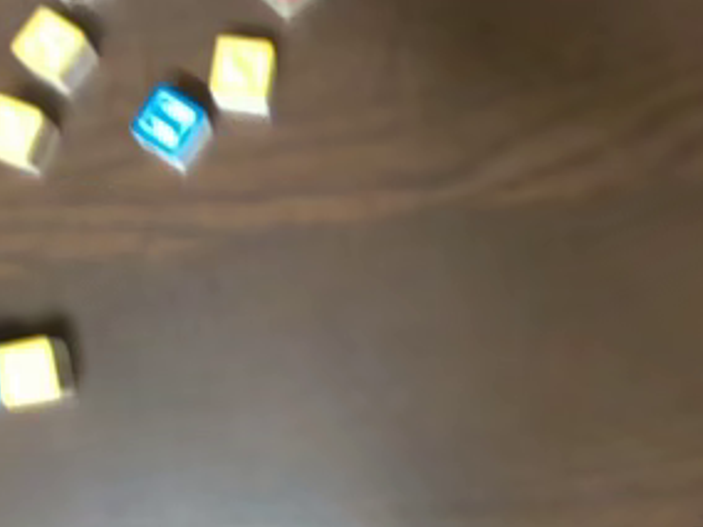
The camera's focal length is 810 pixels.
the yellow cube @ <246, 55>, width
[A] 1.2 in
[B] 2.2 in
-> [A] 1.2 in
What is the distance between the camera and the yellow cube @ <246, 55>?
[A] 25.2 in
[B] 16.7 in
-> [B] 16.7 in
